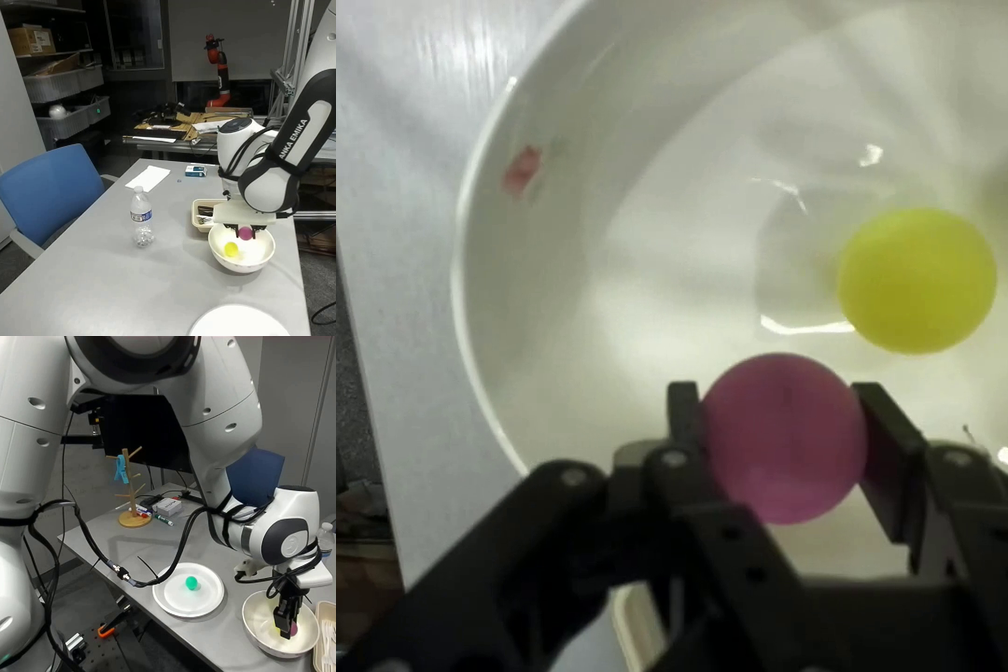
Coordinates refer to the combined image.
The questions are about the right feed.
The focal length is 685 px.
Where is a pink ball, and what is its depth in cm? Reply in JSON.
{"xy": [784, 436], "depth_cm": 14.8}
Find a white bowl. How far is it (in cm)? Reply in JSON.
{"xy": [548, 307], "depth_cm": 17.9}
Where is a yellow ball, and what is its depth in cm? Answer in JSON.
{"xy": [916, 279], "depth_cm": 17.6}
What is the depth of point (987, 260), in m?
0.174
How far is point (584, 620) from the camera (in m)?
0.120
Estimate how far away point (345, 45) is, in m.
0.206
